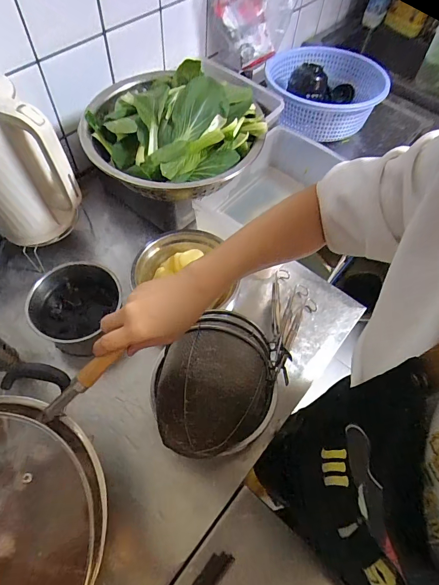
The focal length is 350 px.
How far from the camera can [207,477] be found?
1.780 ft

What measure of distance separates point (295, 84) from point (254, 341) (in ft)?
2.346

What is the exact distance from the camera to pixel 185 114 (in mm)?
555

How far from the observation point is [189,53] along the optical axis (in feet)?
3.411

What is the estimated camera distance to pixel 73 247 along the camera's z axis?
774 mm

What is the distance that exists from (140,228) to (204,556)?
604 millimetres

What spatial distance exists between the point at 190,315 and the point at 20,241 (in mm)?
458

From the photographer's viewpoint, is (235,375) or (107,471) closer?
(235,375)

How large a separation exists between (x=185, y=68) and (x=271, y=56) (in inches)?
14.96

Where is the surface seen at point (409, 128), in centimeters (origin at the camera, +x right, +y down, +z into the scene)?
(51.8, -44.7, 96.8)

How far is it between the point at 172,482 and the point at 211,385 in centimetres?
20.3

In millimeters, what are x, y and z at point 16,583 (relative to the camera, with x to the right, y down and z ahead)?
(-213, 305, 371)

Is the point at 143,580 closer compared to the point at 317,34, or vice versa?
the point at 143,580

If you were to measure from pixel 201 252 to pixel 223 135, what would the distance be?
21.6 cm

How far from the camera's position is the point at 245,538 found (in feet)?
1.646

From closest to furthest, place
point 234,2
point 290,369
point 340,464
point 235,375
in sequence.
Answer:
point 340,464 < point 235,375 < point 290,369 < point 234,2

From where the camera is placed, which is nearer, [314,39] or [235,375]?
[235,375]

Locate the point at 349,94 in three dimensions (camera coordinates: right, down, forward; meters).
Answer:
(0.340, -0.517, 0.928)

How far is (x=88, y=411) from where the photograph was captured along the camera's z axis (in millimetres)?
582

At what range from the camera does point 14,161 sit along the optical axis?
1.803 feet

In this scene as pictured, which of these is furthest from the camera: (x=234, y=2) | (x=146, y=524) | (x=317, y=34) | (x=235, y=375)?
(x=317, y=34)

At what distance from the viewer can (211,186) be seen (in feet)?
1.798

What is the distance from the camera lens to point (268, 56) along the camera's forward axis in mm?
904
